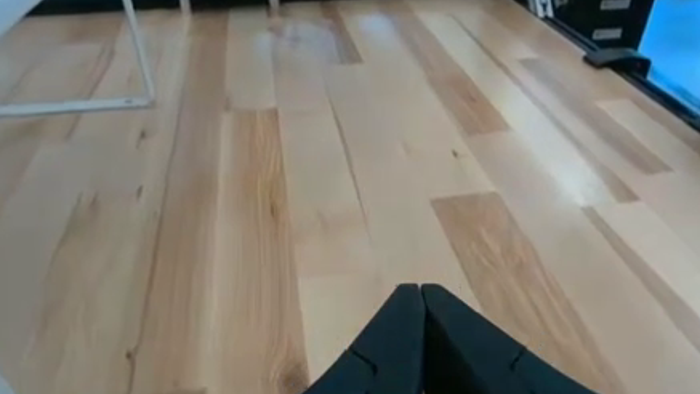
- How distant is the spot at pixel [120, 281] from the spot at pixel [428, 160] (centimetres)?
= 22.0
- From this vantage point, how far off is the spot at pixel [428, 160] (centimetres)?
= 38.5
- I want to know how far the spot at pixel [667, 221] is from the camera. Use centimetres.
= 32.0
- Not the pixel distance, the real one: how far is the spot at pixel [399, 96] from the spot at pixel [667, 221] (centimetres)?
= 24.4
- Can you tell how far the spot at pixel [180, 301] is from the camera (centimetres)?
= 27.6
